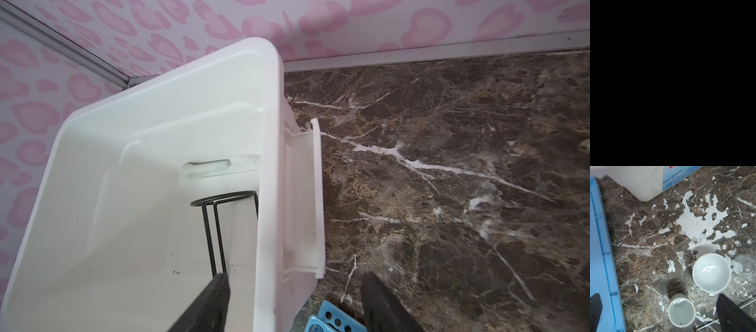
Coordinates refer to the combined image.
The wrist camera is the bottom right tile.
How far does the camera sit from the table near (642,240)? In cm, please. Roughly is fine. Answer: 24 centimeters
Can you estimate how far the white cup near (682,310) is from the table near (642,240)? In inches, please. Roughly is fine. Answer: 5 inches
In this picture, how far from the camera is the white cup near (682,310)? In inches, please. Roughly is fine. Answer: 8 inches
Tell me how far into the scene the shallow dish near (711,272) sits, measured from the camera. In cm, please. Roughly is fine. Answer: 21 centimeters
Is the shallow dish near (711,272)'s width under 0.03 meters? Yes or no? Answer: no
